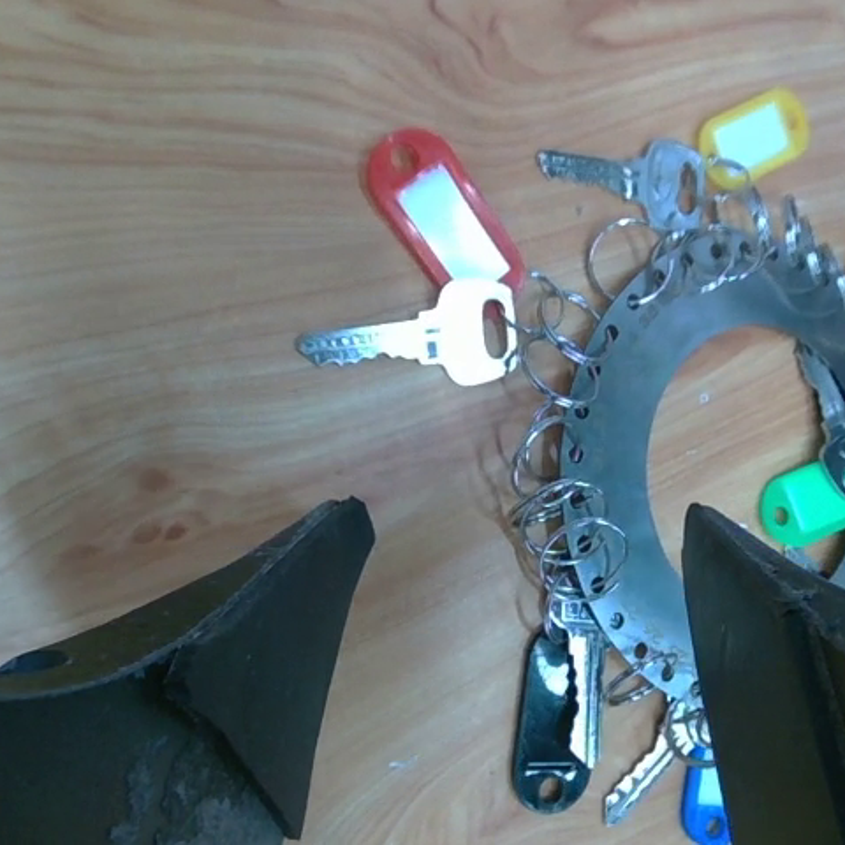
Prompt: Picture a shutter sliding up over the image from the bottom. Which gets covered first: the yellow-tagged key seen at (754,136) or the thin key seen at (439,338)?
A. the yellow-tagged key B. the thin key
Response: B

Prompt: If the robot pushed the thin key seen at (439,338) sideways toward the yellow-tagged key seen at (754,136), would it push to the right or left, as seen by the camera?
A. left B. right
Response: B

Prompt: Moving the thin key seen at (439,338) only sideways to close the gap with the yellow-tagged key seen at (754,136), does it go left or right?
A. left B. right
Response: B

